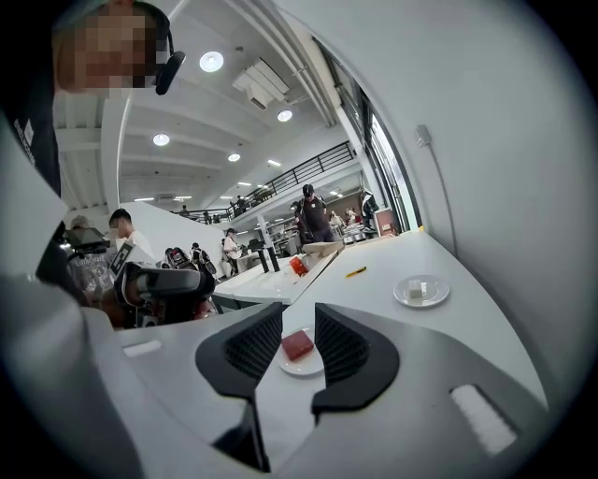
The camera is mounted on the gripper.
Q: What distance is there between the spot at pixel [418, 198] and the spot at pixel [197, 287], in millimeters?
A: 1127
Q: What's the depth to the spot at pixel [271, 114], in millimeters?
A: 4001
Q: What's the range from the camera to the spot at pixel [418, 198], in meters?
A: 0.742
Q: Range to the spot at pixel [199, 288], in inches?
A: 6.8
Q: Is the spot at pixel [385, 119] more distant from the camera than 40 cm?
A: yes
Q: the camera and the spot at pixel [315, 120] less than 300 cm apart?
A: no
